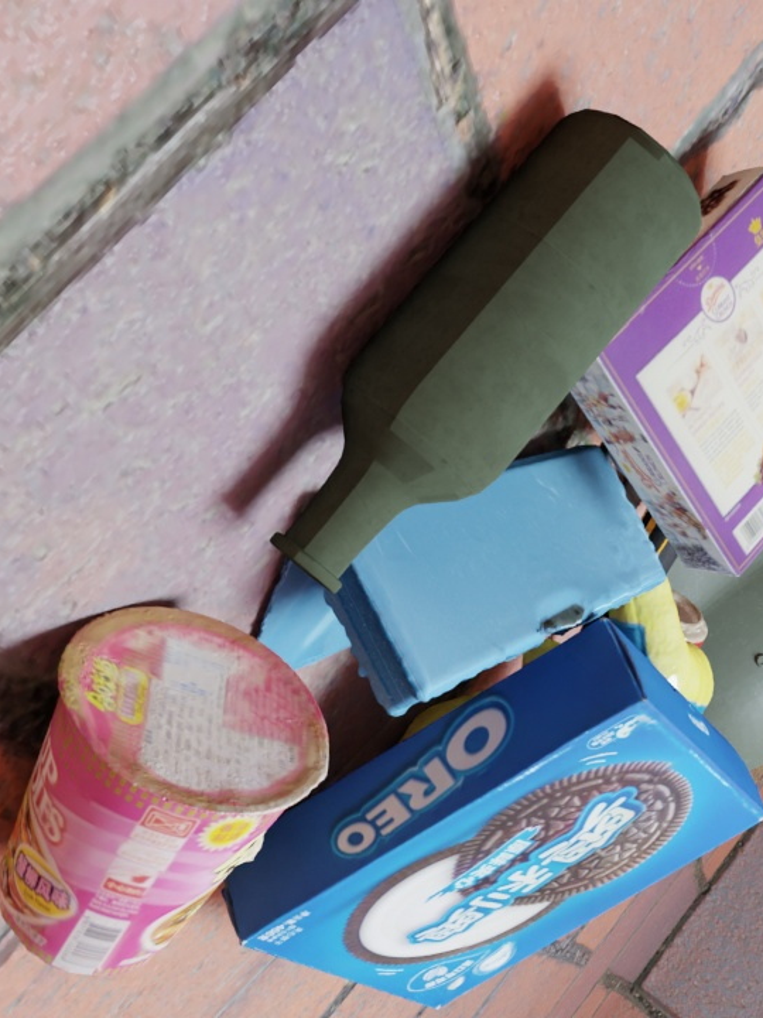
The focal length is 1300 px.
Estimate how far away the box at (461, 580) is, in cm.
63.3
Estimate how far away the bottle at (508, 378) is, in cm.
49.8
